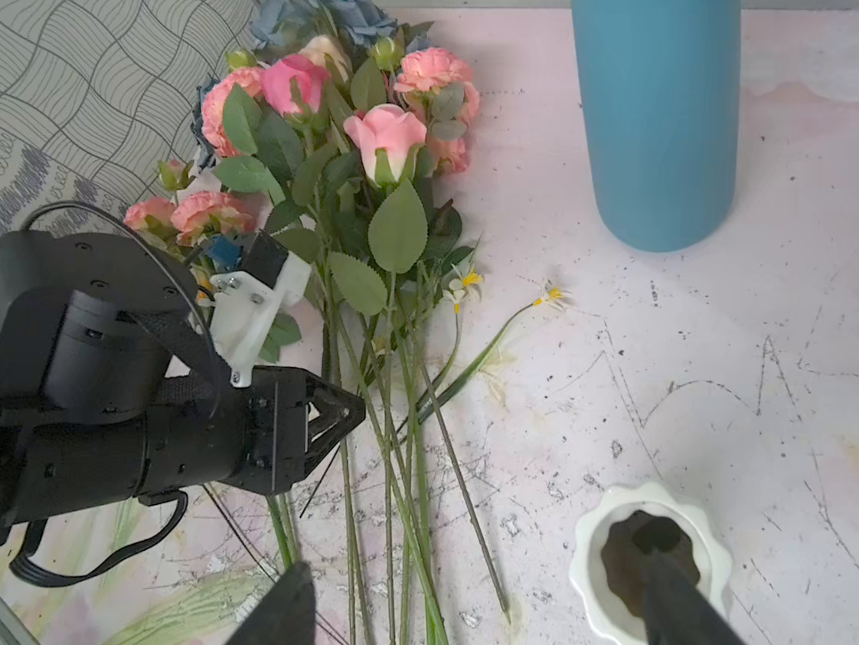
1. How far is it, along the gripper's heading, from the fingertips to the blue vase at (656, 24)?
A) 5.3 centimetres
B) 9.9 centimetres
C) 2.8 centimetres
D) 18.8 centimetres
D) 18.8 centimetres
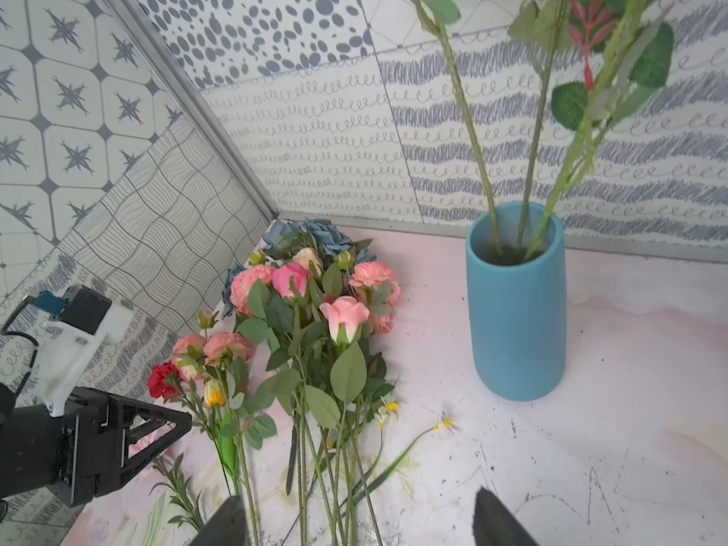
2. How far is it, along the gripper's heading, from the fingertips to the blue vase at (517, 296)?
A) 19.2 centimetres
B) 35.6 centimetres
A) 19.2 centimetres
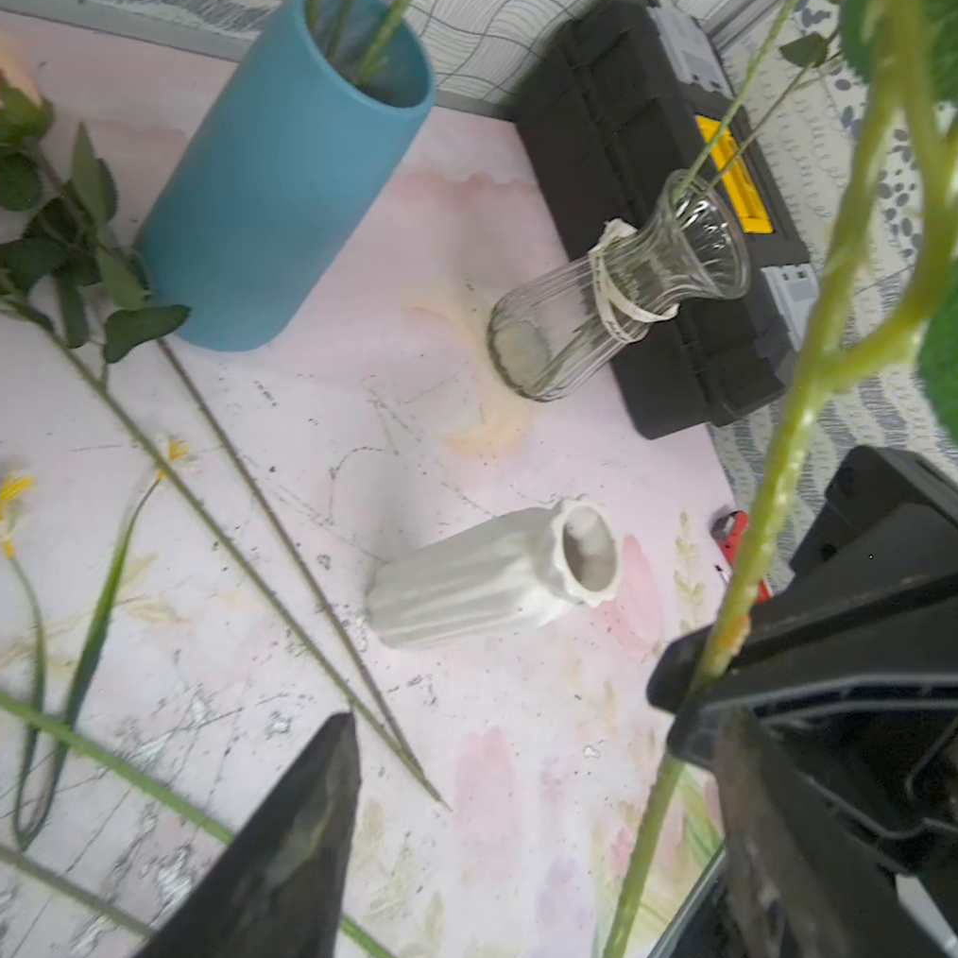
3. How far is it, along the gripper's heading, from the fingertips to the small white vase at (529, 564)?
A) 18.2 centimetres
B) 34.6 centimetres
A) 18.2 centimetres
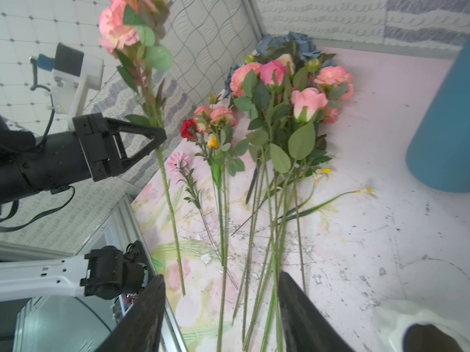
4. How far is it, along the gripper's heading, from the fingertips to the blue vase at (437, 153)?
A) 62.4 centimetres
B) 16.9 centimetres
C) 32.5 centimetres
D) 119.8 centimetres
B) 16.9 centimetres
